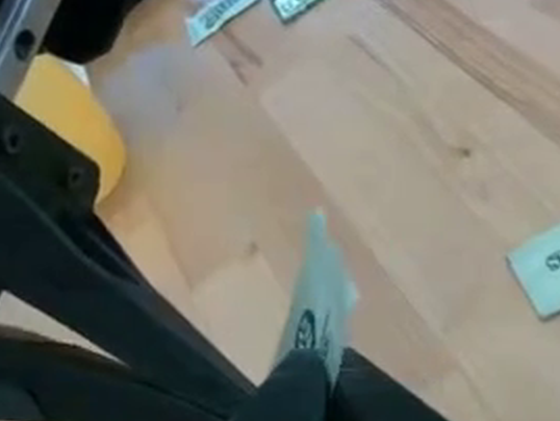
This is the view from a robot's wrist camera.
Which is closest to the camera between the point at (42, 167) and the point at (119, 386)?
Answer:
The point at (119, 386)
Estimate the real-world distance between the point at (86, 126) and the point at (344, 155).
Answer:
Roughly 175 mm
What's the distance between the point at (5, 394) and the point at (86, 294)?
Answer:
Roughly 23 mm
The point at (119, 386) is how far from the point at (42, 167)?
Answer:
Roughly 53 mm
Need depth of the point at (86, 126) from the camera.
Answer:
Roughly 438 mm
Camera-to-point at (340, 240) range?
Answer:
Roughly 345 mm
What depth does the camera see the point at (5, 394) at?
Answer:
Roughly 118 mm
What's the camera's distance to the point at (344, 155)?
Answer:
Roughly 374 mm
